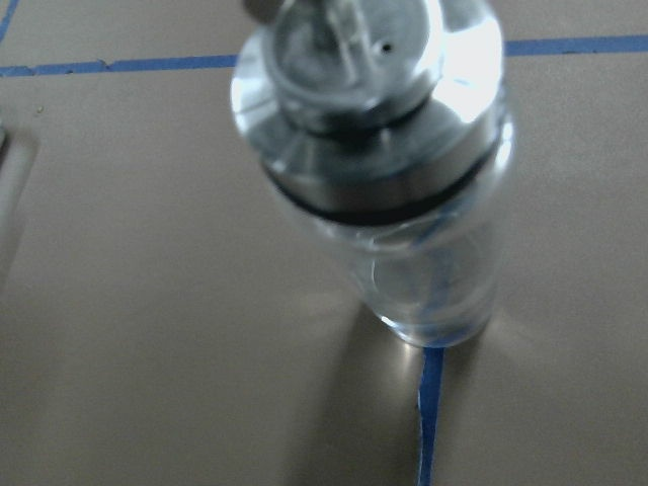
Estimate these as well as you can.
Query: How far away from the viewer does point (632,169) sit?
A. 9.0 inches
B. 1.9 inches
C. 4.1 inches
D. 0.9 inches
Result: A
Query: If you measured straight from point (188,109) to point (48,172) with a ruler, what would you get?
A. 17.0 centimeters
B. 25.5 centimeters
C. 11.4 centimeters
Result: C
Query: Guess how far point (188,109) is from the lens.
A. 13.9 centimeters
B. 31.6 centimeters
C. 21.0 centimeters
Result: B
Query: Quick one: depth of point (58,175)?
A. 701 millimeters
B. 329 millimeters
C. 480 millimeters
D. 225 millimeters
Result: B
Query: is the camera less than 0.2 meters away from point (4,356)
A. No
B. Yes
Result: A
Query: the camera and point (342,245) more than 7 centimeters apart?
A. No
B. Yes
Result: B
